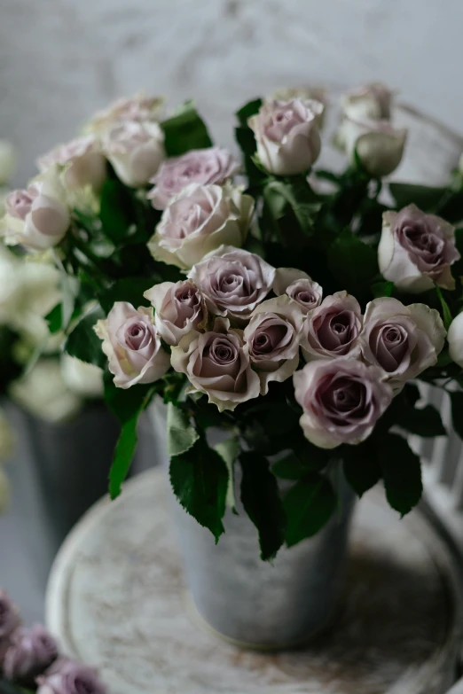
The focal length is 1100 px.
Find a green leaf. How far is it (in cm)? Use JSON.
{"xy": [262, 502], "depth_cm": 71.1}
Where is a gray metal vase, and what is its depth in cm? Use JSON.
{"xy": [256, 581], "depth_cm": 81.7}
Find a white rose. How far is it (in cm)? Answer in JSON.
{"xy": [201, 223], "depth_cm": 67.0}
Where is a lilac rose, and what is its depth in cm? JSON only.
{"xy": [340, 401], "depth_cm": 60.8}
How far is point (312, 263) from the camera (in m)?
0.718
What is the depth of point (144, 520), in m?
1.023
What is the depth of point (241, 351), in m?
0.626
